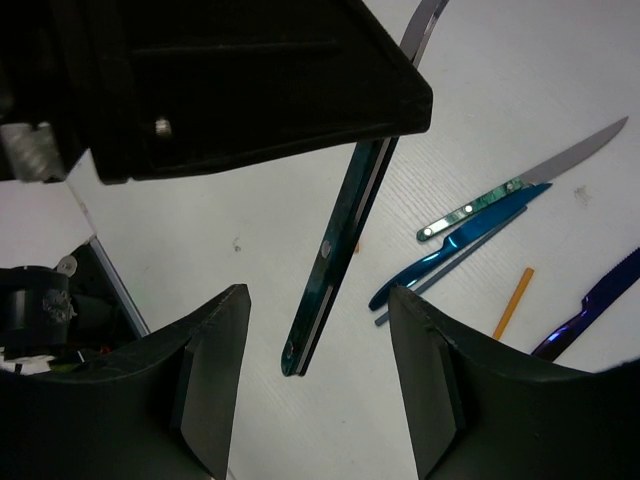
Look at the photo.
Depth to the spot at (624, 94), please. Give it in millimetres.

387

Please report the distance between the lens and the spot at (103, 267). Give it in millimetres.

475

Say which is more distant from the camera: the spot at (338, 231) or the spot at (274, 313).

spot at (274, 313)

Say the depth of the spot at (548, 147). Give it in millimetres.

391

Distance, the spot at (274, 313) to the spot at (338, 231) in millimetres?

302

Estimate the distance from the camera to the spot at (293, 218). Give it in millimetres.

436

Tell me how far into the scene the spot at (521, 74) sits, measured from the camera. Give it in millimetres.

416

